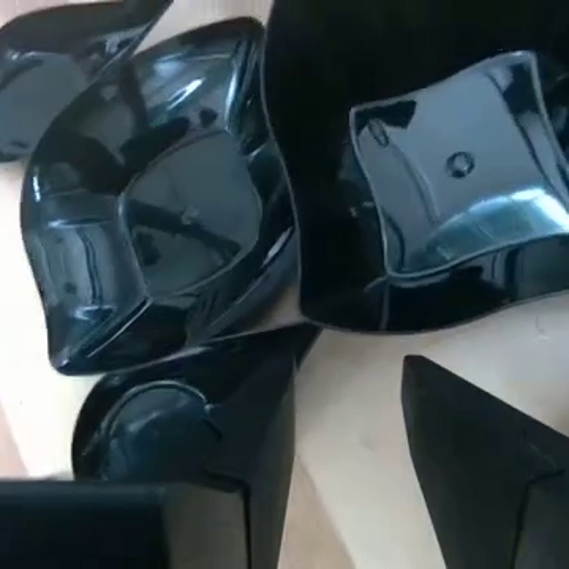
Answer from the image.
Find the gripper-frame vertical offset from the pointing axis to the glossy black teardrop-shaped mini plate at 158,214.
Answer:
Go 26 millimetres up.
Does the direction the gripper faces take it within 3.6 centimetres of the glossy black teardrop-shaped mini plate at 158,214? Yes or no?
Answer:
no
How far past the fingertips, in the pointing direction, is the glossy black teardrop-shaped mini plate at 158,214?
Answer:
40 millimetres ahead.
